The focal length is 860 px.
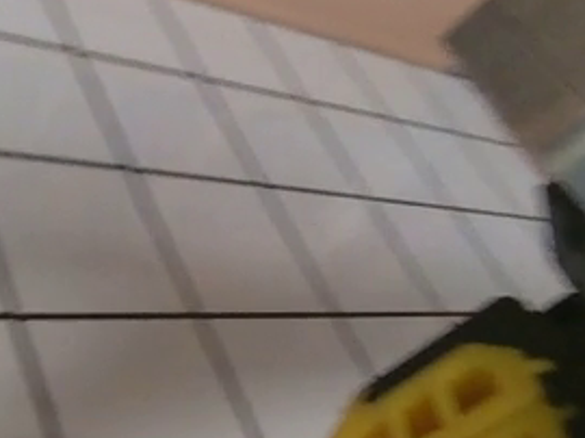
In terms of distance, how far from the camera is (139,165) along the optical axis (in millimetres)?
476

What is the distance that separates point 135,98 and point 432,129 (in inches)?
12.93

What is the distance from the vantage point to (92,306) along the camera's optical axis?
1.242ft

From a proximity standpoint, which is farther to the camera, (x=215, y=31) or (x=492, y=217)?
(x=492, y=217)

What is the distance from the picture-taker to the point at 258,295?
457 millimetres

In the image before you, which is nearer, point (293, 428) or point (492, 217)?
point (293, 428)

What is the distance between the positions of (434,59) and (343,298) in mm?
497

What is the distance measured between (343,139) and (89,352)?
337 millimetres

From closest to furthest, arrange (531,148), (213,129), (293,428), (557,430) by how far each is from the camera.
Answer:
(531,148) < (557,430) < (293,428) < (213,129)

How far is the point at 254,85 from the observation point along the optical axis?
62.7cm

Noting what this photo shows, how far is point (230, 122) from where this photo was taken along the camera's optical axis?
0.569 metres

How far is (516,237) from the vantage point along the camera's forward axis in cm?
71.3

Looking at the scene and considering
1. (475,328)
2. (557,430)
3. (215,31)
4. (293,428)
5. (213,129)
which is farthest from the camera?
(215,31)

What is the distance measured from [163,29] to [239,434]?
1.079 feet

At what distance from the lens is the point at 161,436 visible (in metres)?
0.350

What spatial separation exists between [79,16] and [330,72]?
0.241m

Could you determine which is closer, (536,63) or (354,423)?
(536,63)

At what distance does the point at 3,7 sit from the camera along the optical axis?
504mm

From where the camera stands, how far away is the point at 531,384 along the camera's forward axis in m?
0.162

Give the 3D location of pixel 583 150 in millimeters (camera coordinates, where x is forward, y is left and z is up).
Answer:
(113, -36, 8)

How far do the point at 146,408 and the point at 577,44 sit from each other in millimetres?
276

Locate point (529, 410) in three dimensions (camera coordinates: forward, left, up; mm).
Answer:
(159, -42, -35)

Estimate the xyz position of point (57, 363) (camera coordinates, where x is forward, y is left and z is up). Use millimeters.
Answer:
(344, 97, -60)
